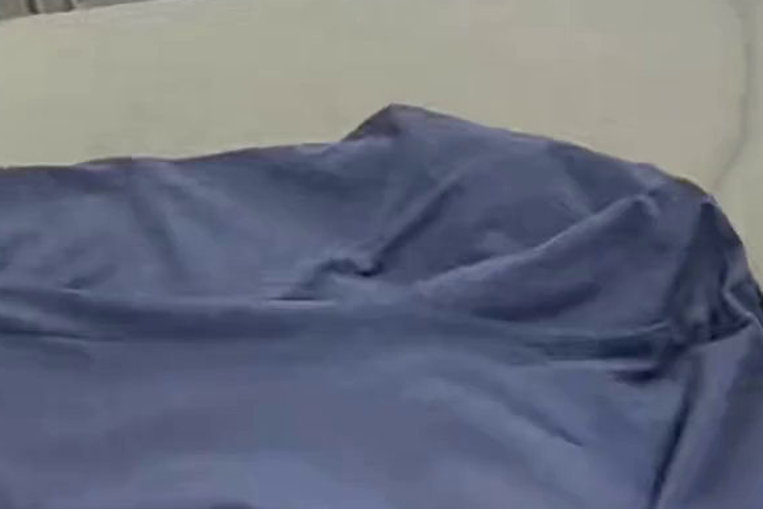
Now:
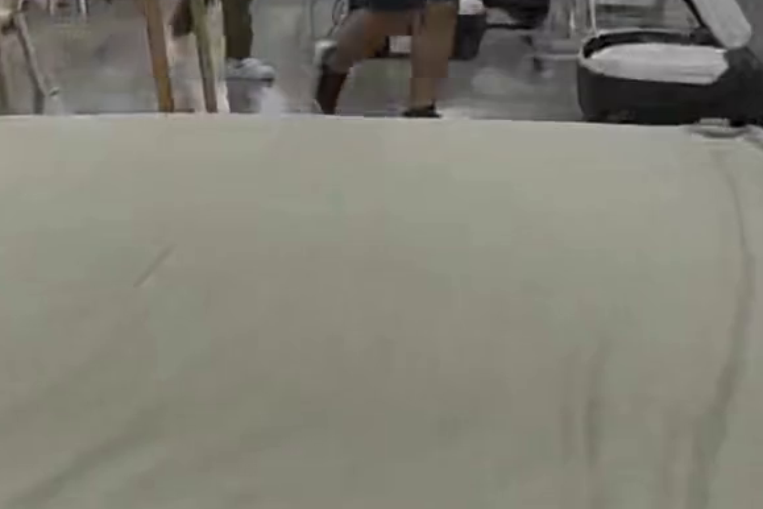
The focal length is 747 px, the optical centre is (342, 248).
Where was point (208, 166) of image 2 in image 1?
[201, 44]
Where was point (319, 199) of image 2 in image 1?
[305, 58]
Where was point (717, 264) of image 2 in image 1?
[716, 97]
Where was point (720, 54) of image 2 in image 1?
out of view
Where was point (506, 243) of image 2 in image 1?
[490, 84]
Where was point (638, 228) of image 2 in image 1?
[635, 66]
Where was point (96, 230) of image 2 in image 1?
[82, 105]
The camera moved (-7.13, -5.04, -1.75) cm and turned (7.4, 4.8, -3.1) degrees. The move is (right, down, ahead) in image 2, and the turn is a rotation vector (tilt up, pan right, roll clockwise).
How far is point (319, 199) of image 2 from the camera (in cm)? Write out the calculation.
Same point in image 1: (305, 58)
Lens distortion: small
Without the rotation = (305, 58) rotated by (-7.4, -4.8, 3.1) degrees = (251, 154)
Shift in x = 251 - 319 = -68 px
Pixels from centre = 251 - 342 = -91 px
Depth = (focal length * move right - pixels from centre * move ahead) / shift = (747 * (-7.13) - (-91) * (-1.75)) / (-68) = (-5326.11 - 159.25) / (-68) = -5485.36 / (-68) = 80.7 cm
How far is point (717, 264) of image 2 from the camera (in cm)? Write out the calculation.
Same point in image 1: (716, 97)
Lens distortion: too large to triangulate
Estimated depth ~ 63.1 cm
